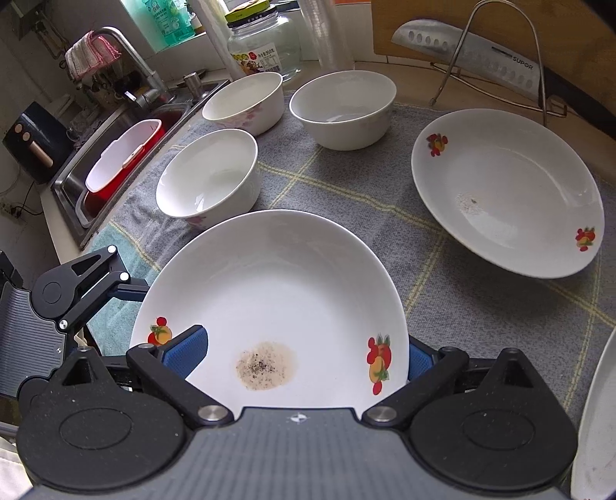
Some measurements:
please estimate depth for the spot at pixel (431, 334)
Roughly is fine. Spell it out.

Seventeen centimetres

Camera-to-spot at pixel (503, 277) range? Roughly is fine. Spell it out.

Seventeen centimetres

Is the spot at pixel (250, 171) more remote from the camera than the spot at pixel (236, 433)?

Yep

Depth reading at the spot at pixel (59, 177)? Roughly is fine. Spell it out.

Seventy centimetres

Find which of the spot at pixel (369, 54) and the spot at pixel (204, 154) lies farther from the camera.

The spot at pixel (369, 54)

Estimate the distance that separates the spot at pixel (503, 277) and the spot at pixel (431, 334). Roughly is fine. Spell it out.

Seven centimetres

